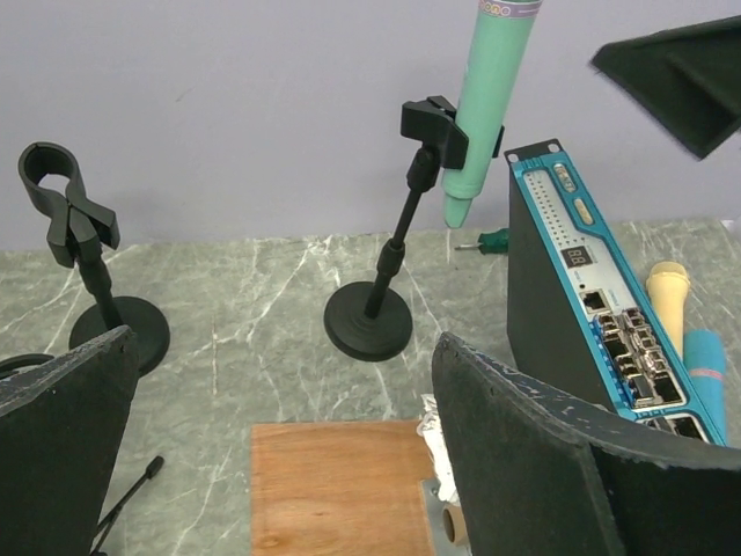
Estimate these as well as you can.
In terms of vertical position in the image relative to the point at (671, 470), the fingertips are further up.
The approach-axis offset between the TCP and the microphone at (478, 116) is 224 millimeters.
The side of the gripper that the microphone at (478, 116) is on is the right.
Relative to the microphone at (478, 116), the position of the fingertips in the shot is lower.
